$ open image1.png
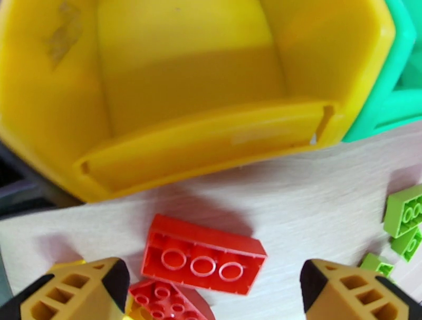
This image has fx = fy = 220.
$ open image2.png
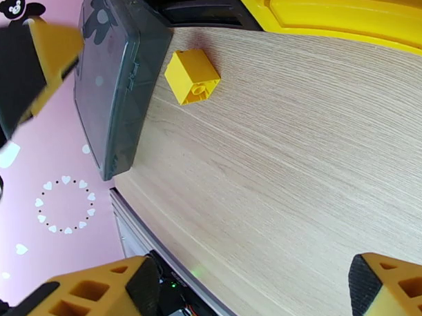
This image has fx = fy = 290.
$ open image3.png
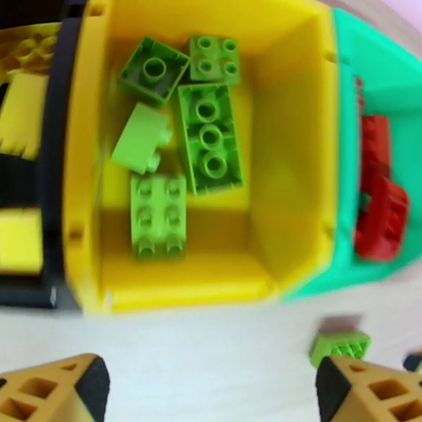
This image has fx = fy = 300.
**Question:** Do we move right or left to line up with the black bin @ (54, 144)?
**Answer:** Left.

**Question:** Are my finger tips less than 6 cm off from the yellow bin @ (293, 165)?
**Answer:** No.

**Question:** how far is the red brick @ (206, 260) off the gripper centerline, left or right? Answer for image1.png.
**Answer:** 0.6 cm to the left.

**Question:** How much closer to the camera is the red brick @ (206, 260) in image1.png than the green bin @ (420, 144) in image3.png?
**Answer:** 7.4 cm.

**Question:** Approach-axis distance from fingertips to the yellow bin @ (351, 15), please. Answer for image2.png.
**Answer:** Approx. 7.5 cm.

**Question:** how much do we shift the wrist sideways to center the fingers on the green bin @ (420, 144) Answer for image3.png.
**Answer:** 16.1 cm to the right.

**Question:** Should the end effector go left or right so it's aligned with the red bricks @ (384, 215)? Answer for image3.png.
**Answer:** Right.

